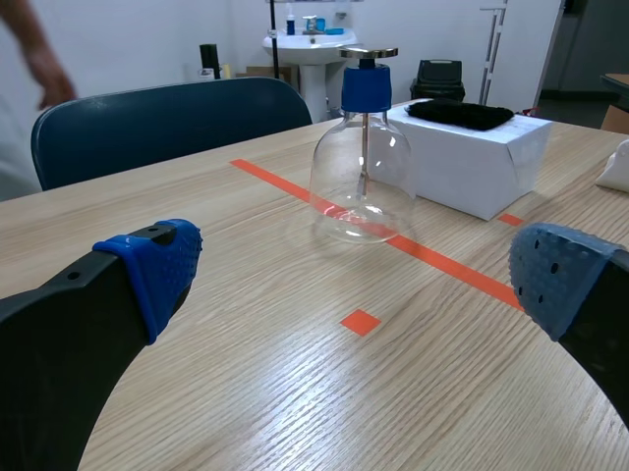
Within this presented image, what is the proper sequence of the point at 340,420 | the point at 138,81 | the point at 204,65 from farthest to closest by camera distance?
the point at 204,65 → the point at 138,81 → the point at 340,420

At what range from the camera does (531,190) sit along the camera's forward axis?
17.09 inches

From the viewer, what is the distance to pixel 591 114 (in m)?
3.163

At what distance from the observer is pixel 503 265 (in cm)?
31.1

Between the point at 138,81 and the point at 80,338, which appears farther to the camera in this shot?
the point at 138,81

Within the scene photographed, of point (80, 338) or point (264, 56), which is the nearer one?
point (80, 338)

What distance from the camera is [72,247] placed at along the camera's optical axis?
335mm

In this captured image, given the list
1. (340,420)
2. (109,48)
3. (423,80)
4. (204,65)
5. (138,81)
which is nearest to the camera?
(340,420)

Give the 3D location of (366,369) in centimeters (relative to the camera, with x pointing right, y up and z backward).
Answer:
(2.8, -7.4, -22.3)

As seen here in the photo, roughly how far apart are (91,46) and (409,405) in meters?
1.483

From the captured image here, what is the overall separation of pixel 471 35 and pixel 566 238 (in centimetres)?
282.7

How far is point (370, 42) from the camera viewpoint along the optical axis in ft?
7.920

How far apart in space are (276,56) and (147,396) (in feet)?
6.103

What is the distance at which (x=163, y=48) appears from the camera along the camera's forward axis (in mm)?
1627

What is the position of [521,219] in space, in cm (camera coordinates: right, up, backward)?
(20.0, 2.3, -37.9)

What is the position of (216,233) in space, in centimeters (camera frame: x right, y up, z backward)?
(-9.3, 0.9, -35.7)

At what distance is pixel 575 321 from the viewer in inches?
3.29

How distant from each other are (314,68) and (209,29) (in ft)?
2.102

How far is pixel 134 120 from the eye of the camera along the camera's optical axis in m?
0.534

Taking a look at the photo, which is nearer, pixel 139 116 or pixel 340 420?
pixel 340 420

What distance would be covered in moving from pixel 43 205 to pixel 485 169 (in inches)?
17.61

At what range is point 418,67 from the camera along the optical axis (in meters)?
2.492

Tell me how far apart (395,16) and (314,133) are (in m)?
2.166
